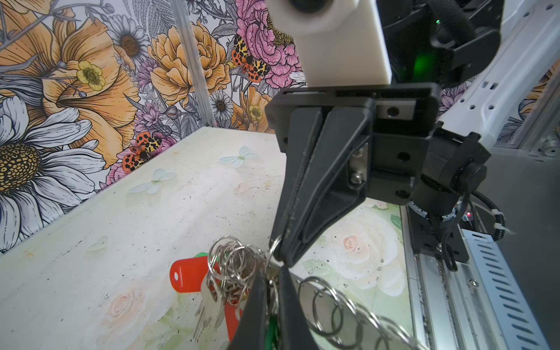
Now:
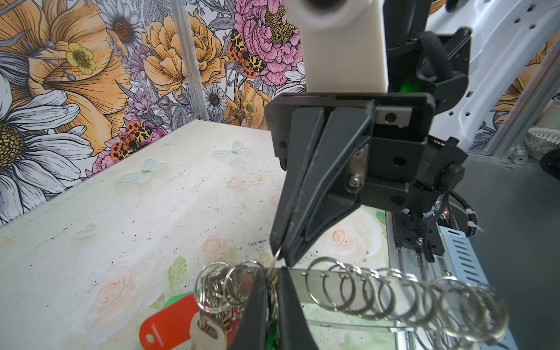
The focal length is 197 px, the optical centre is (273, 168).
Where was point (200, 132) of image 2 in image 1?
[207, 139]
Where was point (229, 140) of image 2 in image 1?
[237, 146]
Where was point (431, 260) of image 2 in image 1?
[454, 268]
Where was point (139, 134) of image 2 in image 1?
[149, 144]
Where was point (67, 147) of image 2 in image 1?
[81, 161]
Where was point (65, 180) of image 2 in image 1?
[80, 193]
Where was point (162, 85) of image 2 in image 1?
[169, 95]
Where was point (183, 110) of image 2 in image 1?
[191, 118]
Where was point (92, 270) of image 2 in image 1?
[104, 283]
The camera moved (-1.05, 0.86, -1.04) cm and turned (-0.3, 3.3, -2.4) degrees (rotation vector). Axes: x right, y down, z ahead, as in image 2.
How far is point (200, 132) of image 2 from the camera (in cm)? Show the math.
In image 1: (207, 139)
Lens distortion: small
Without the rotation = (207, 139) rotated by (0.3, -3.3, 2.4) degrees = (195, 134)
Shift in x = 195 - 200 = -5 px, too small to triangulate
Depth by eye ~ 71.8 cm
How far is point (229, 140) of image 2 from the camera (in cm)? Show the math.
In image 1: (237, 146)
Lens distortion: small
Without the rotation = (237, 146) rotated by (0.3, -3.3, 2.4) degrees = (226, 143)
Shift in x = 226 - 229 = -3 px, too small to triangulate
Depth by eye ~ 66.2 cm
